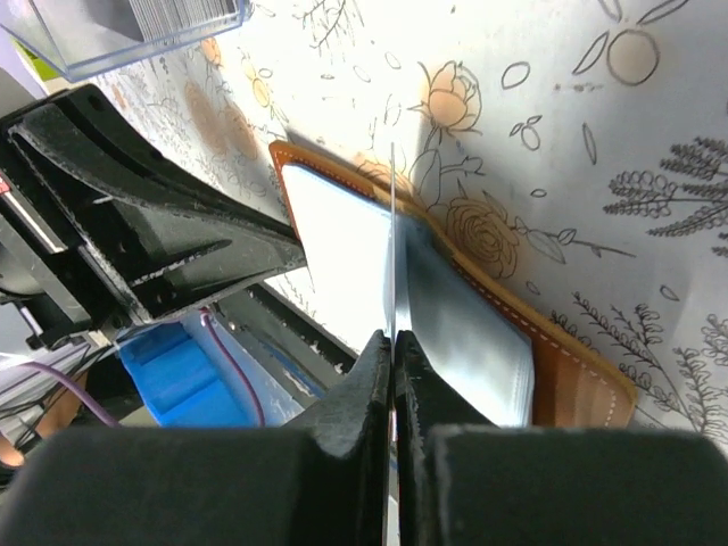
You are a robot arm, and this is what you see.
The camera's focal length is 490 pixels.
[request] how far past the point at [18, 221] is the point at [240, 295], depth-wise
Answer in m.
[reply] 0.211 m, approximately.
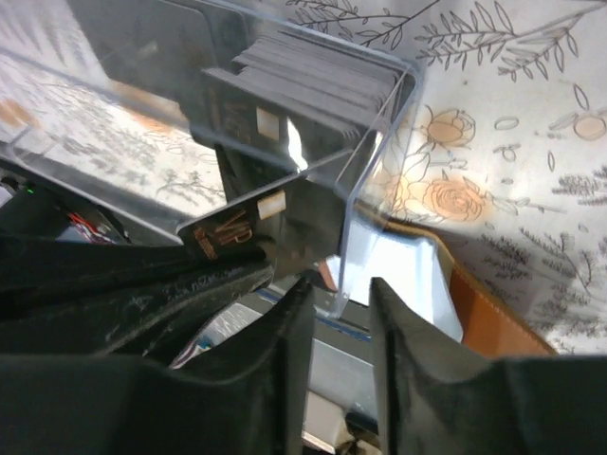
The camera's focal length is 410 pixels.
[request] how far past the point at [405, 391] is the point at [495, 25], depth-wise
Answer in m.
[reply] 0.047 m, approximately.
